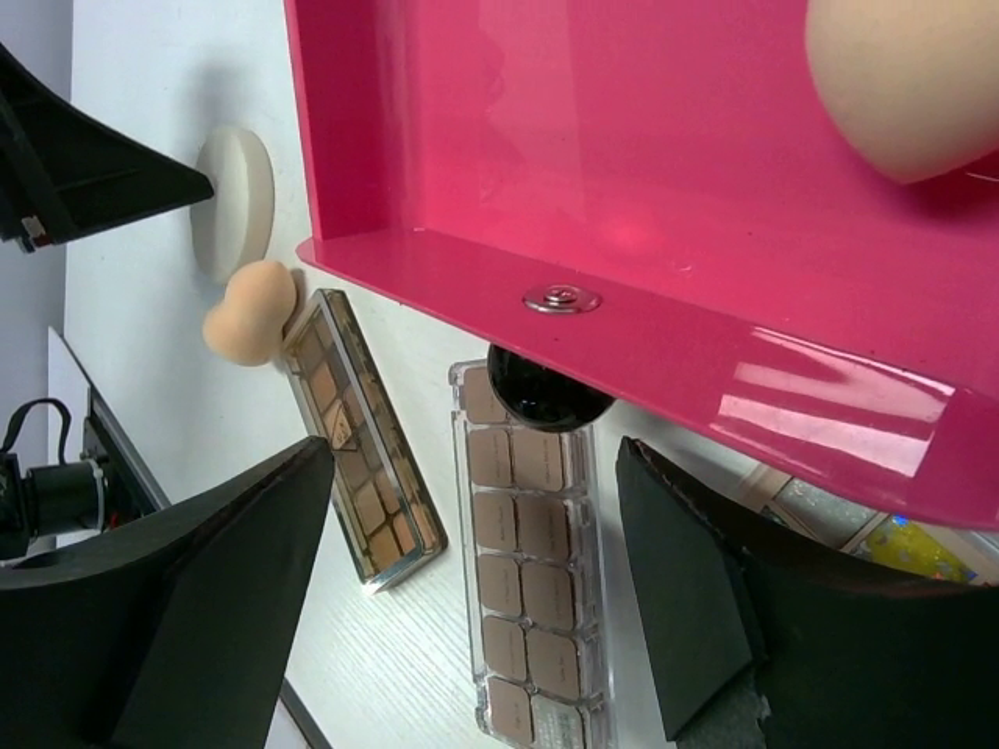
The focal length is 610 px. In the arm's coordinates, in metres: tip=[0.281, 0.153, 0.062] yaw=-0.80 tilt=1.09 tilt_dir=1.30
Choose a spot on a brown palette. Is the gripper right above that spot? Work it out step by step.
Brown palette: at (383, 506)
Going straight down, the gripper lands at: (582, 438)
Gap right in the image ≈ -0.104 m
Gap up in the image ≈ -0.037 m
Image right, in the arm's axes = (cos(yaw), sin(yaw)) = (cos(-0.80), sin(-0.80)) = (0.697, -0.717)
Image up, in the arm's axes = (-sin(yaw), cos(yaw)) = (0.717, 0.697)
Move = gap right · image right + gap up · image up = -0.104 · (0.697, -0.717) + (-0.037) · (0.717, 0.697) = (-0.099, 0.049) m
New position = tip + move = (0.281, 0.153) + (-0.099, 0.049) = (0.182, 0.202) m
Distance to move = √((-0.099)² + 0.049²) = 0.110 m
Lined up (within 0.02 m)? 0.110 ≥ 0.02, so no
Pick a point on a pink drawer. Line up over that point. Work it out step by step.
Pink drawer: at (640, 152)
Going straight down, the gripper lands at: (582, 438)
Gap right in the image ≈ 0.042 m
Gap up in the image ≈ 0.064 m
Image right, in the arm's axes = (cos(yaw), sin(yaw)) = (cos(-0.80), sin(-0.80)) = (0.697, -0.717)
Image up, in the arm's axes = (-sin(yaw), cos(yaw)) = (0.717, 0.697)
Move = gap right · image right + gap up · image up = 0.042 · (0.697, -0.717) + 0.064 · (0.717, 0.697) = (0.075, 0.014) m
New position = tip + move = (0.281, 0.153) + (0.075, 0.014) = (0.356, 0.167) m
Distance to move = √(0.075² + 0.014²) = 0.076 m
Already lined up (within 0.02 m)? 0.076 ≥ 0.02, so no
